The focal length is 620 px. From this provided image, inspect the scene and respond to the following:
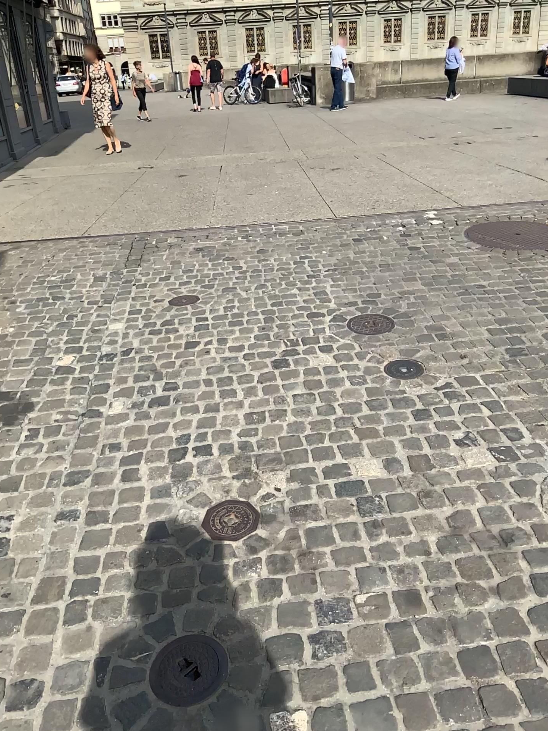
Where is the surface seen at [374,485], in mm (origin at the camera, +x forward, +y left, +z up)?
(2225, -362, -431)

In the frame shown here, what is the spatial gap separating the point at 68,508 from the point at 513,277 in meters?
2.88

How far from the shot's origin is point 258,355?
3142 millimetres

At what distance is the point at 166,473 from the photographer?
237 cm

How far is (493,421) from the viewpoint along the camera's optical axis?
2.50 meters

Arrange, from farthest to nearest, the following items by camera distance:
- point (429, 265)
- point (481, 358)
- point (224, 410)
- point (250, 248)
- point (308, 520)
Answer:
point (250, 248) > point (429, 265) > point (481, 358) > point (224, 410) > point (308, 520)

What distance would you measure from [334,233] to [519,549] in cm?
327

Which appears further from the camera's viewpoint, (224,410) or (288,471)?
(224,410)

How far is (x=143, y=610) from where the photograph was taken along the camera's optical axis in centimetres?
182

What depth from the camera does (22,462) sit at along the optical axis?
97.3 inches

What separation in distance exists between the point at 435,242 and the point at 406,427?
89.8 inches

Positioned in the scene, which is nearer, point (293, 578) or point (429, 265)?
point (293, 578)

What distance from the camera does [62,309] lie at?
149 inches

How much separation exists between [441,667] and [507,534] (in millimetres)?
542

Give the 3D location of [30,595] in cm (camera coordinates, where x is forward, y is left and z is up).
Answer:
(189, 74, -70)

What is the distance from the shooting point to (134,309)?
12.3ft

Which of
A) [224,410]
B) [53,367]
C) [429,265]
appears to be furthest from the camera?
[429,265]

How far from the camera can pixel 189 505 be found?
2.21 m

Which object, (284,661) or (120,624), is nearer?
(284,661)

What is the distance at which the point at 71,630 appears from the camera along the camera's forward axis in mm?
1780

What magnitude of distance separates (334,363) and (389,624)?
58.6 inches

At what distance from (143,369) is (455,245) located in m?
2.45

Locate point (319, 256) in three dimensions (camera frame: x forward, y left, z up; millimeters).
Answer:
(4341, -323, 767)
